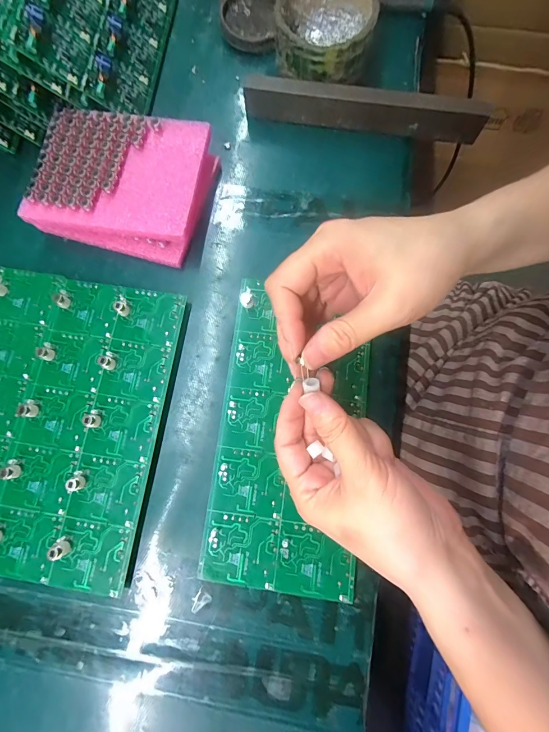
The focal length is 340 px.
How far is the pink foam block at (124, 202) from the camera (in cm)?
30.0
